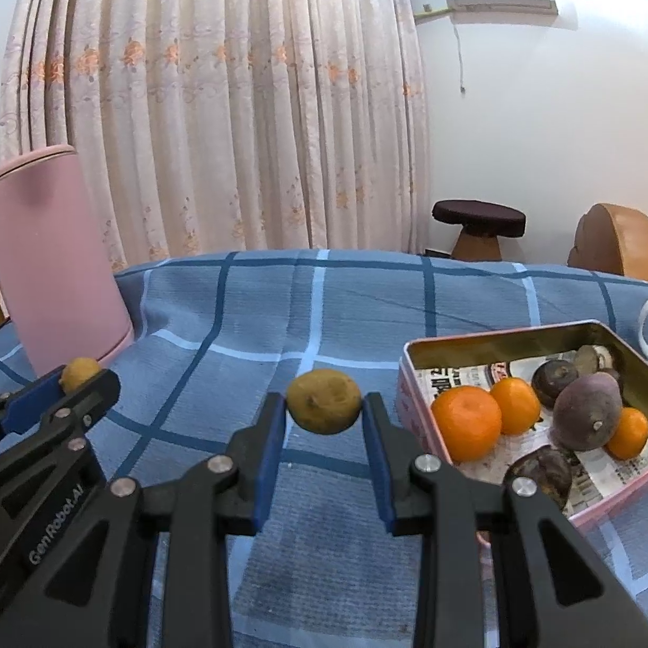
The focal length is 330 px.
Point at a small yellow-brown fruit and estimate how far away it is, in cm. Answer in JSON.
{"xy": [323, 400], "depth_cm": 11.6}
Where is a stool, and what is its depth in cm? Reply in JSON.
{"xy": [484, 222], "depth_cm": 169.4}
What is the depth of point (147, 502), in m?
0.064
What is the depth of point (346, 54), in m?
1.283
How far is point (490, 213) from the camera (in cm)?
171.1
